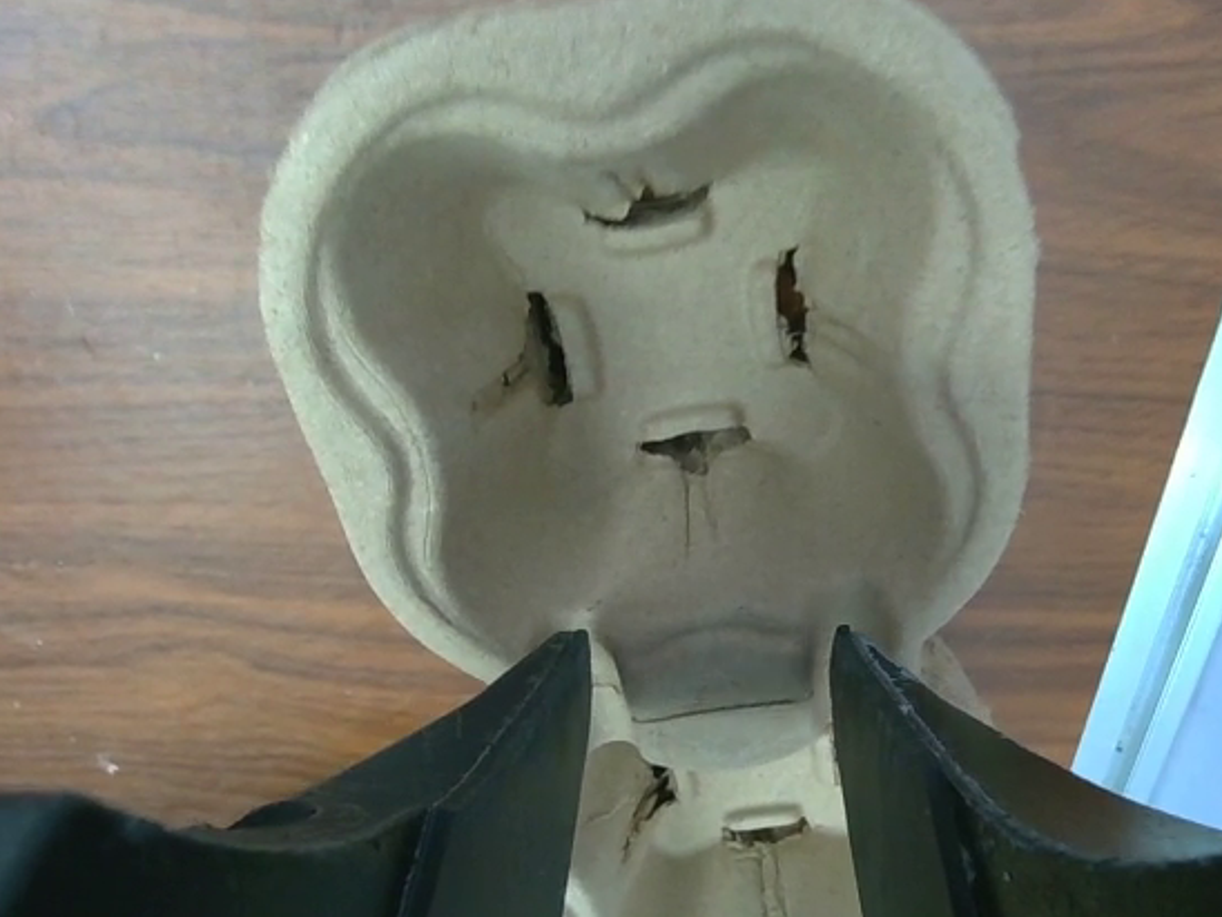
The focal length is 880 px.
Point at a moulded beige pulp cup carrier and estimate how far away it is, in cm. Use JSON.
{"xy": [654, 387], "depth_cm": 16.5}
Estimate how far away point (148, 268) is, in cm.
18.3
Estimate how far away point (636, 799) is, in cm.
20.1
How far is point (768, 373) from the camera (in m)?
0.163
